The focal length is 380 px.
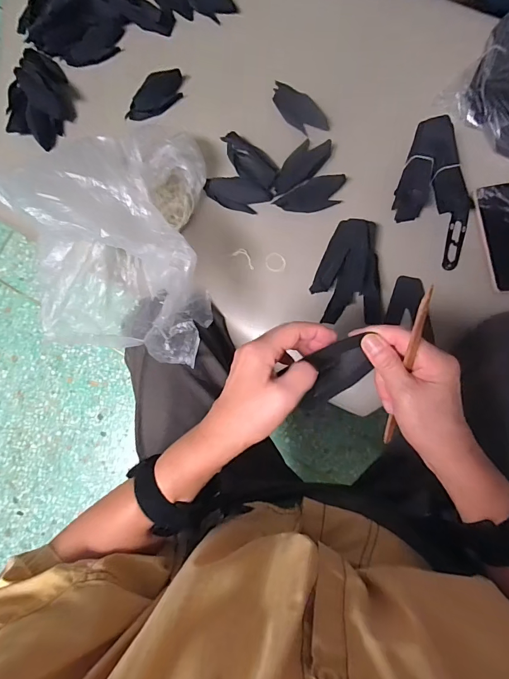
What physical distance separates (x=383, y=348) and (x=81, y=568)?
11.29 inches

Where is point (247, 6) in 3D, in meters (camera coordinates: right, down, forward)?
(-0.012, -0.550, 0.629)

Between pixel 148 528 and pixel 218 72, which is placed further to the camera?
pixel 218 72

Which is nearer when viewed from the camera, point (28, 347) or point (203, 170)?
point (203, 170)

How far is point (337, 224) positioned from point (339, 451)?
0.548 metres

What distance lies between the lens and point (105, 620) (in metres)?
0.249

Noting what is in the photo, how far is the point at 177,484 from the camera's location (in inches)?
11.87

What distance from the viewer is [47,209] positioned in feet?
1.286

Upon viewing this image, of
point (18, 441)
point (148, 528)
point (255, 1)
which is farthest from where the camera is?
point (18, 441)

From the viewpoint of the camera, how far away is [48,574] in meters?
0.267

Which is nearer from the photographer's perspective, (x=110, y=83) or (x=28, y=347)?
(x=110, y=83)

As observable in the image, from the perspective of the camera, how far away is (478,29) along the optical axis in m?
0.559

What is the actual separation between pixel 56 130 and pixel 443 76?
2.025ft

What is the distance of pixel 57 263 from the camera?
49.1cm

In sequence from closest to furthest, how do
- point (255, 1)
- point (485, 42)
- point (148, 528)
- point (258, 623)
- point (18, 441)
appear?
point (258, 623) → point (148, 528) → point (485, 42) → point (255, 1) → point (18, 441)

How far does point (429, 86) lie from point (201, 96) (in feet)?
1.169

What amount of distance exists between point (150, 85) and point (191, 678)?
71.5 centimetres

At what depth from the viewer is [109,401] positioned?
3.116ft

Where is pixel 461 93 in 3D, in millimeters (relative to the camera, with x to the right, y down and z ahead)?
(302, -359, 555)

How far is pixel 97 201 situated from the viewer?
0.422 metres

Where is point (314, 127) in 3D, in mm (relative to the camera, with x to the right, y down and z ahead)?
(93, -328, 589)

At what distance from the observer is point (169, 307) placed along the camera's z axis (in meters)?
0.436

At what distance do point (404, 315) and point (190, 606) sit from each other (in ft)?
1.448
